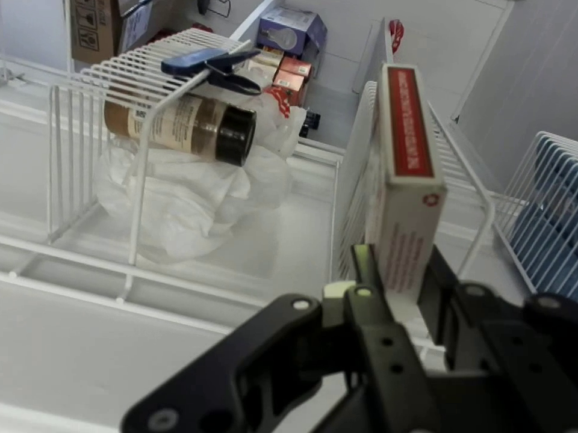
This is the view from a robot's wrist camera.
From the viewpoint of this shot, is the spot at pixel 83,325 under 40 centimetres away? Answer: yes
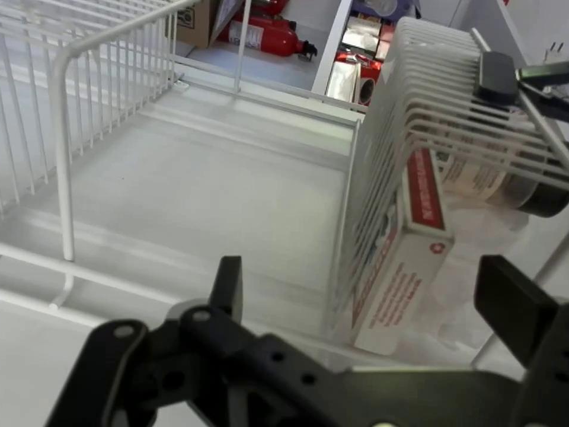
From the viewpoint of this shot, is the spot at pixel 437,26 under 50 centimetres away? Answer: yes
